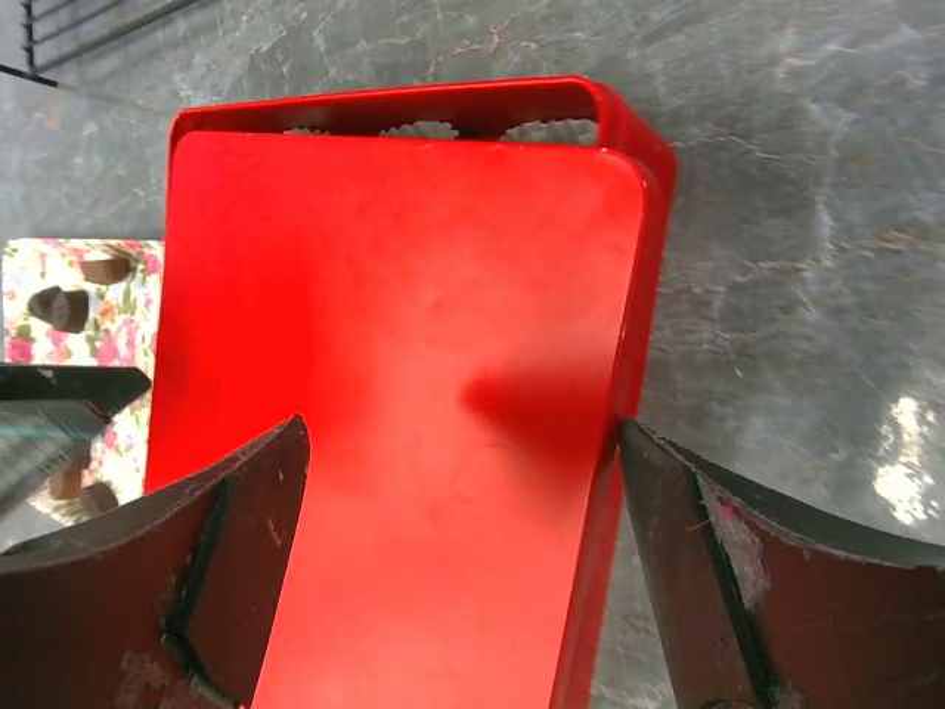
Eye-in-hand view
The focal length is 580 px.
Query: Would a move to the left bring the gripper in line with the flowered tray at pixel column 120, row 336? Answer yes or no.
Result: yes
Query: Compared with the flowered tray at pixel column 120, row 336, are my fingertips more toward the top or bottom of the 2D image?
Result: bottom
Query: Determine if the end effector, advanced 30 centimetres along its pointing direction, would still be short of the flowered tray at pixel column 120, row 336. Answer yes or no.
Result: no
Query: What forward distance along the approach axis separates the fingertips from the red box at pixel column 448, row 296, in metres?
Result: 0.036
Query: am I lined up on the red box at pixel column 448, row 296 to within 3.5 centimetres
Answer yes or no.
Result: yes
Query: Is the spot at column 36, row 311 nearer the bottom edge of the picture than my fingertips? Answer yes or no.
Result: no
